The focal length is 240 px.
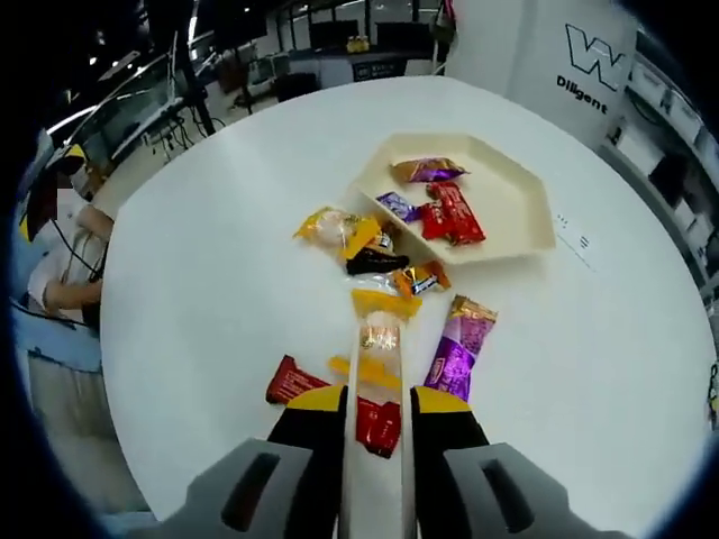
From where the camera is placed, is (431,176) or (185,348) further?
(431,176)

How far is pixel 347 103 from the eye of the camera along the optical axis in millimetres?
407

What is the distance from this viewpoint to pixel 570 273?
19.0 centimetres

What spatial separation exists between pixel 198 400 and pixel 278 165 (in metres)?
0.292

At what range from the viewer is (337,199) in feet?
0.775

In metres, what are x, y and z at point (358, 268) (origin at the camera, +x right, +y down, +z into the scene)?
(-0.011, -0.009, 0.184)

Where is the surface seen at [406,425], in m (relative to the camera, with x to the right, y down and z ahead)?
(0.012, 0.053, 0.076)

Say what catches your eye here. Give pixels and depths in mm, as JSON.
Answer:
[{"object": "red packet", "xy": [380, 425], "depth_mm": 124}, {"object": "white table", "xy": [202, 258], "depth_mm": 202}, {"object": "cream hexagonal tray", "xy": [520, 224], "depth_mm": 210}, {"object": "purple packet", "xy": [456, 350], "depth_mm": 141}]

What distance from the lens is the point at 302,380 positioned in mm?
136

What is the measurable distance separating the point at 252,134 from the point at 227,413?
465 mm

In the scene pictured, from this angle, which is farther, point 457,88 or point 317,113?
point 457,88

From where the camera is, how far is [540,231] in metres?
0.185

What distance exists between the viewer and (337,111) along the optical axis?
1.251ft

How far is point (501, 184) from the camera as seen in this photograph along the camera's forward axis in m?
0.242

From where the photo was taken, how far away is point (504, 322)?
0.167m

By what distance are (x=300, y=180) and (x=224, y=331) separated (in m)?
0.191

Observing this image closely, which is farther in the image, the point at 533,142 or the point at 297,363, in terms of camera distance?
the point at 533,142

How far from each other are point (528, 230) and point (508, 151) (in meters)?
0.215
